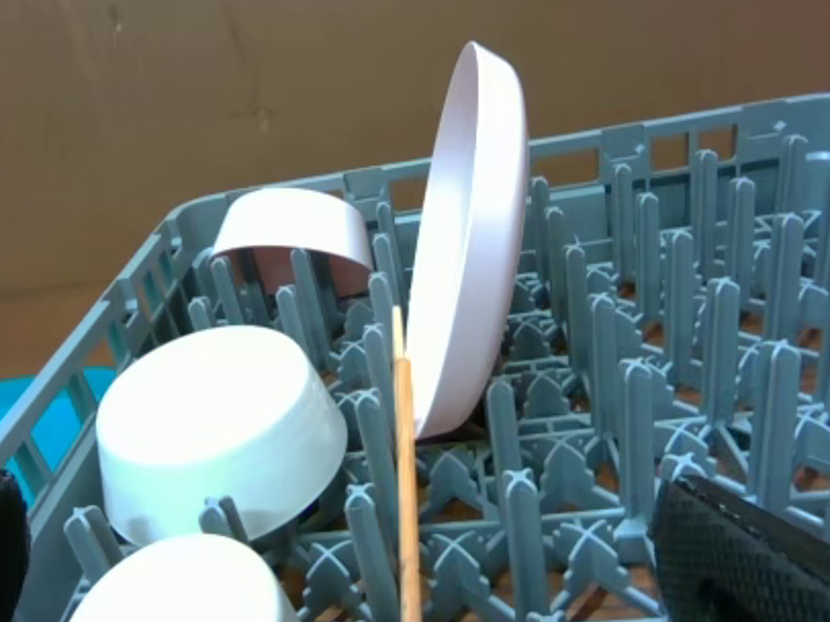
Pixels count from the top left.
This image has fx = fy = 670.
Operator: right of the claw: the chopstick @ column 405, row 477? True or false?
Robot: true
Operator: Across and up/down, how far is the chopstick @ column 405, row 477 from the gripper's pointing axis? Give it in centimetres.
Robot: The alignment correction needed for the chopstick @ column 405, row 477 in the gripper's frame is 2.6 cm right and 11.7 cm down.
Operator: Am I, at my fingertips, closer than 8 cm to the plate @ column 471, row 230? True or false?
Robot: false
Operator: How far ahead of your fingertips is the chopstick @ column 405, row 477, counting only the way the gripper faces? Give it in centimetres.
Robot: Counting only the direction the gripper points, the chopstick @ column 405, row 477 is ahead of the jaw tips by 13.8 cm.
